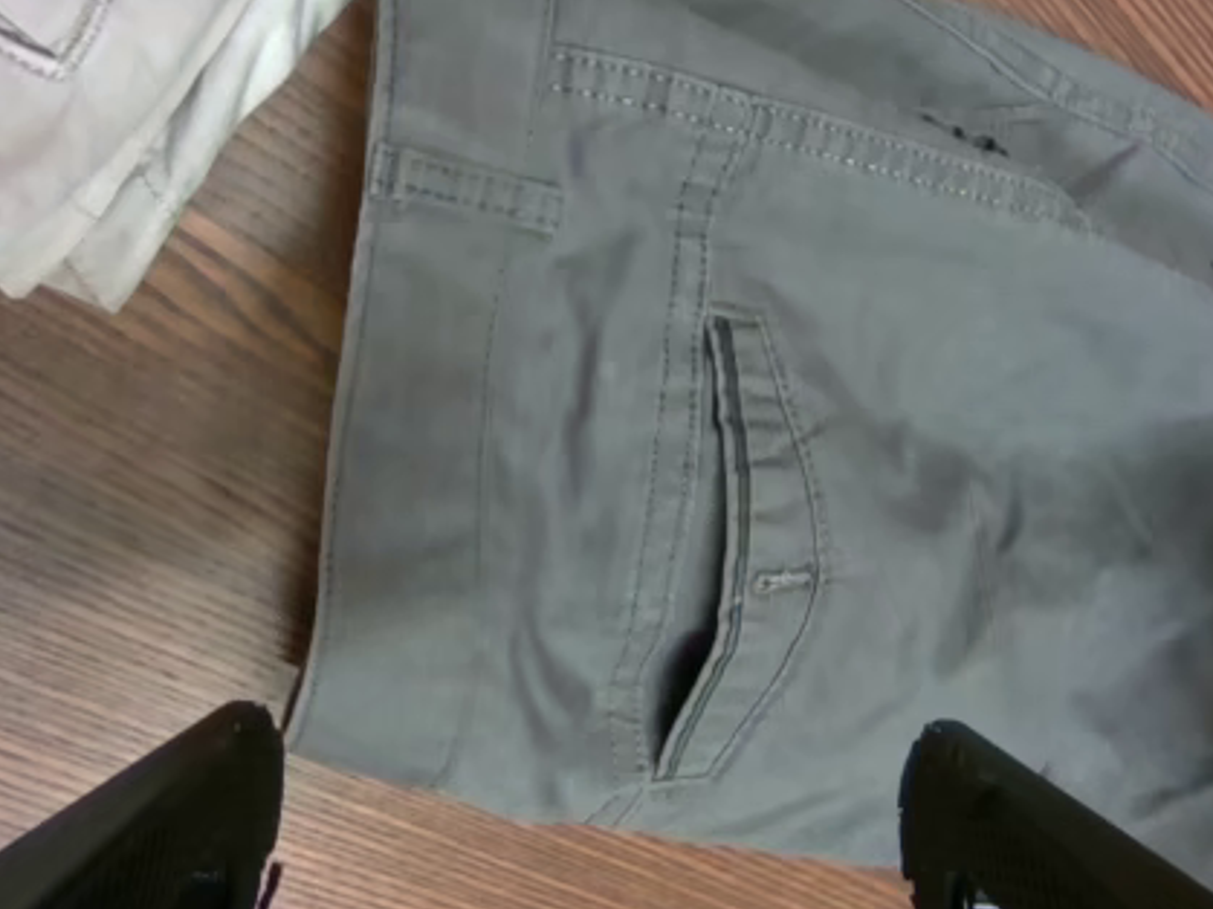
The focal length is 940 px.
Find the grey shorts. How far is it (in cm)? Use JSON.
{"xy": [881, 348], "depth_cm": 26.3}
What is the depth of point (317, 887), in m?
0.27
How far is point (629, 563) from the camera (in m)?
0.23
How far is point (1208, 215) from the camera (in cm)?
33.1
